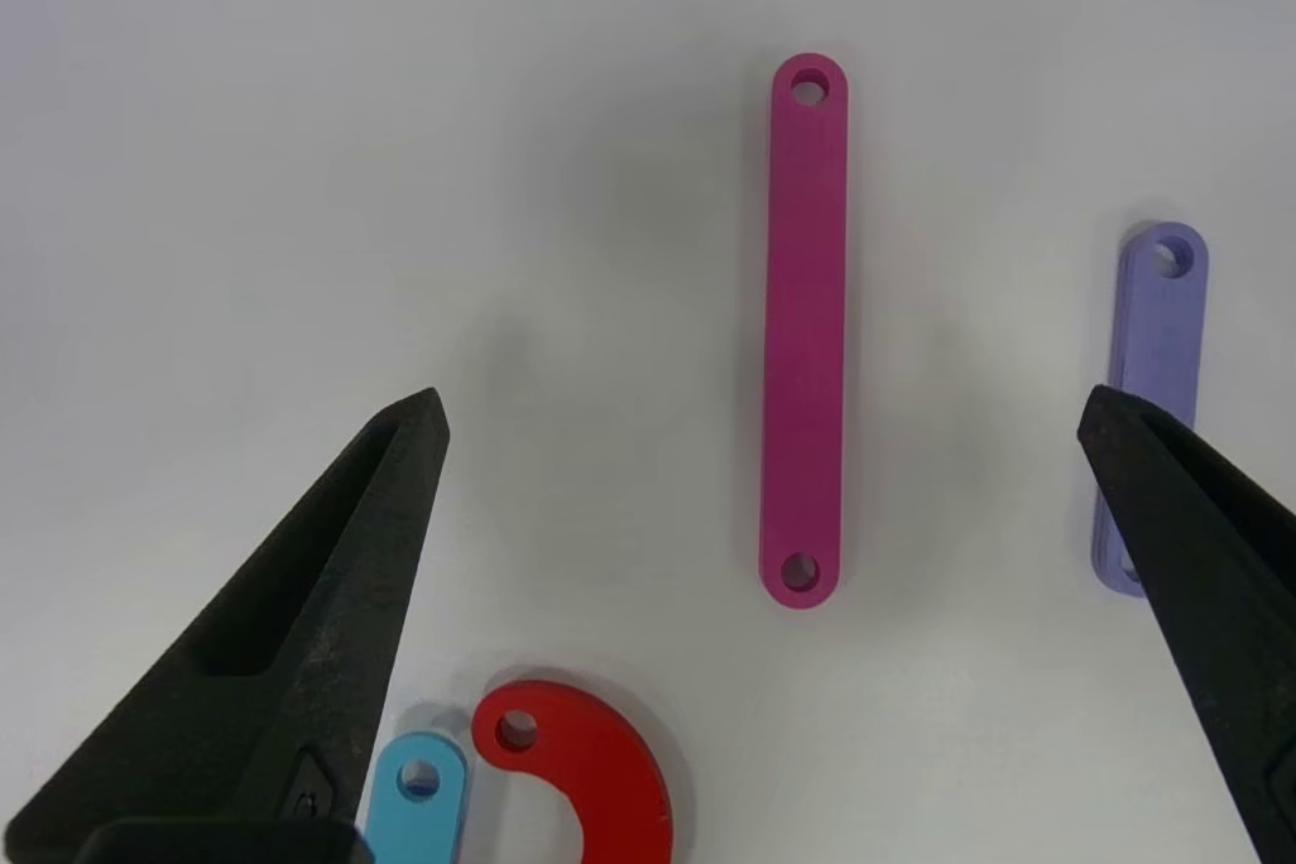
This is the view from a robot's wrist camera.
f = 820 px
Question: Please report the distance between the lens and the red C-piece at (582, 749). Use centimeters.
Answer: 18.8 centimeters

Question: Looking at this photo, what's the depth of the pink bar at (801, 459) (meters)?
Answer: 0.186 meters

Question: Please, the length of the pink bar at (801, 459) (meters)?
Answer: 0.128 meters

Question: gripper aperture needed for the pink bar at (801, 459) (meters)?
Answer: 0.018 meters

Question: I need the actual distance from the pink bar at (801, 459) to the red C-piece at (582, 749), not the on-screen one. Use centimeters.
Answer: 8.4 centimeters

